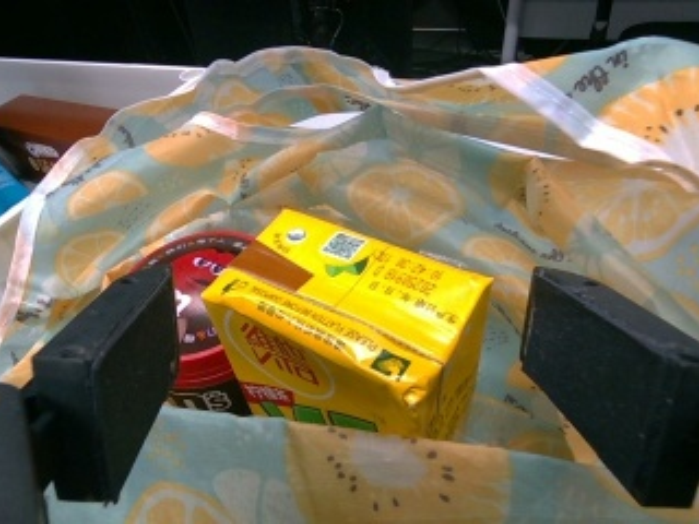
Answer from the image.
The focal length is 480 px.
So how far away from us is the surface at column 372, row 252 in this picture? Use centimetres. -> 12.4 centimetres
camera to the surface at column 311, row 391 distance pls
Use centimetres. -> 11.8 centimetres
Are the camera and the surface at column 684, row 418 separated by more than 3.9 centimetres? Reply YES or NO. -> YES
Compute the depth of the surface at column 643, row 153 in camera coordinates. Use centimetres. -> 11.2 centimetres
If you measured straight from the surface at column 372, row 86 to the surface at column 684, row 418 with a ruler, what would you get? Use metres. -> 0.148 metres
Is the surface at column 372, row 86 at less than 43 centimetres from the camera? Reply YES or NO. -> YES
